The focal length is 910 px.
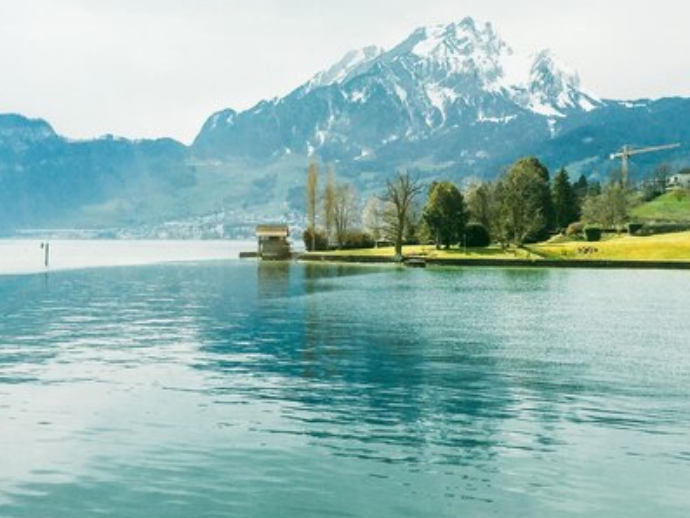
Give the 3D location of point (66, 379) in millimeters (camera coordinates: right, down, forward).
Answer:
(-13799, 5992, 45054)

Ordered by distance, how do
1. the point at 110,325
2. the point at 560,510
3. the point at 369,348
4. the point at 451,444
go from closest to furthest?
the point at 560,510, the point at 451,444, the point at 369,348, the point at 110,325

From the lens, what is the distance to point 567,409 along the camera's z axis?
125 ft

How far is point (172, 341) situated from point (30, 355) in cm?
1036

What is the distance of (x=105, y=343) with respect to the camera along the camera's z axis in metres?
60.6

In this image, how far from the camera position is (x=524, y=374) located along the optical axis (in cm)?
4771

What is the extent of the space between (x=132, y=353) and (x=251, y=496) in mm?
31742

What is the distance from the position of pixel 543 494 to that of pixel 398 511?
14.3ft

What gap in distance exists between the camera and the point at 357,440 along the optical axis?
32187mm

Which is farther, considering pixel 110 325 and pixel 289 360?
pixel 110 325

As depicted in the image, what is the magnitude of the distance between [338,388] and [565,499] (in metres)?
19.3

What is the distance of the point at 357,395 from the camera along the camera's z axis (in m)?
41.4

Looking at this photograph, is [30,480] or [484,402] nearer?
[30,480]

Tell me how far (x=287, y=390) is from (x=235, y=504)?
18.3 metres

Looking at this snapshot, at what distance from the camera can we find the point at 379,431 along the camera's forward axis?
33.6 m

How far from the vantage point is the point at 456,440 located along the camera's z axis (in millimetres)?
32144

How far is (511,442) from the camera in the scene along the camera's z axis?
105ft

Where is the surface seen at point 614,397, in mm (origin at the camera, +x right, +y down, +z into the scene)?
(12032, 6161, 41274)

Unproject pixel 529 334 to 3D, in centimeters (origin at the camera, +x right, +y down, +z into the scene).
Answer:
(1327, 544, 6613)

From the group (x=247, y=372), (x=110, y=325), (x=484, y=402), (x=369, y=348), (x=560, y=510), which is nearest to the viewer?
(x=560, y=510)

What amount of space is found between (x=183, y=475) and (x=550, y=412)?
53.6 feet

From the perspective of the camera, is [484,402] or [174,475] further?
[484,402]

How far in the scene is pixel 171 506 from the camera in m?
24.3
